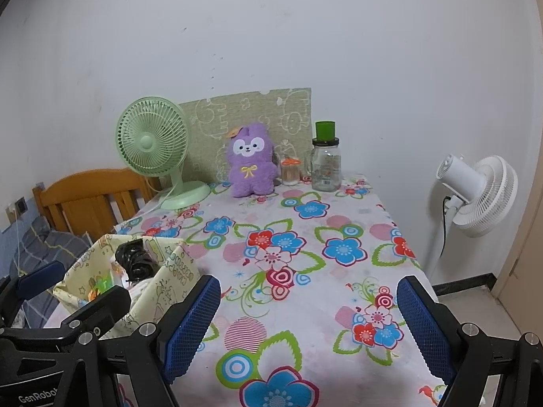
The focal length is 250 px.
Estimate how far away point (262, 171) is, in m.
0.650
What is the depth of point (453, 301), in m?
1.105
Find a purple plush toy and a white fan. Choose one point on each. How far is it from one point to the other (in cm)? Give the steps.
Purple plush toy: pixel (249, 154), depth ~ 64.7 cm
White fan: pixel (484, 190), depth ~ 60.7 cm
Difference in the image plane ~ 71.1 cm
Depth difference = 64.7 - 60.7 = 4.0 cm
Total distance = sqrt(difference in the image plane**2 + depth difference**2) = sqrt(71.1**2 + 4.0**2) = 71.2 cm
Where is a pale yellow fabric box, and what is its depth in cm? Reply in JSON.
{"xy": [176, 277], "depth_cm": 27.9}
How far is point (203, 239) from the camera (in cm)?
48.4
